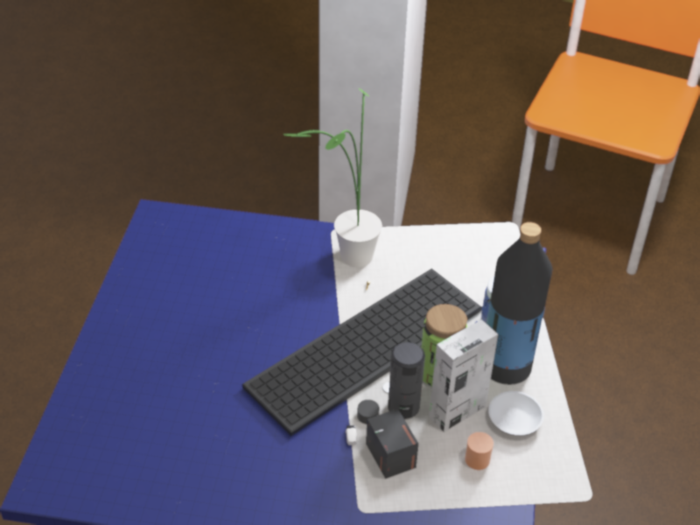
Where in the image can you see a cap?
(367,409)

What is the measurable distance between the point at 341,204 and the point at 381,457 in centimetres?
153.8

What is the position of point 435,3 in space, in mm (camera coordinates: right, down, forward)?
(351, -1067, 4553)

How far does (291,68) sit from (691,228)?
1586 millimetres

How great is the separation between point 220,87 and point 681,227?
171.6cm

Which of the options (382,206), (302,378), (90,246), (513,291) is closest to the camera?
(513,291)

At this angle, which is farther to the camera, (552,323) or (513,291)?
(552,323)

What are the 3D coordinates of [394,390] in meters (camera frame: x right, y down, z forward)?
(0.070, 0.203, 1.753)

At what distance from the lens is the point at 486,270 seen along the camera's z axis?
2.05 m

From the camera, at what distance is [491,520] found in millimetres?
1661

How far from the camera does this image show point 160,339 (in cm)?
190.9

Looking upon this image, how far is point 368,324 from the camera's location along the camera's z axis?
1.92 meters

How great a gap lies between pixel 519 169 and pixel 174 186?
1.17m

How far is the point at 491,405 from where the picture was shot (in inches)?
70.68

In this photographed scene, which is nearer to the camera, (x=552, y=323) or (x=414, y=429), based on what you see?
(x=414, y=429)

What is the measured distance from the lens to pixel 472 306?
6.427 ft

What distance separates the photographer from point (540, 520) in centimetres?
277.0

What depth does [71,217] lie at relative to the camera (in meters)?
3.55
